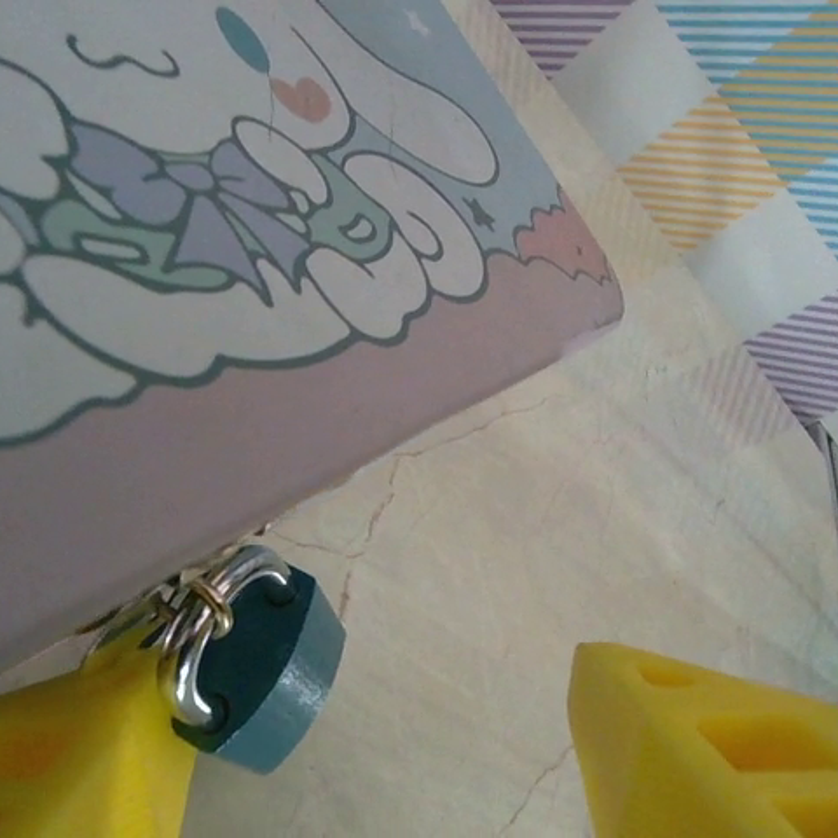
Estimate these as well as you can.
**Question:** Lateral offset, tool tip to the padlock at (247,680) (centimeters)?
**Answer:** Maybe 1.7 cm left.

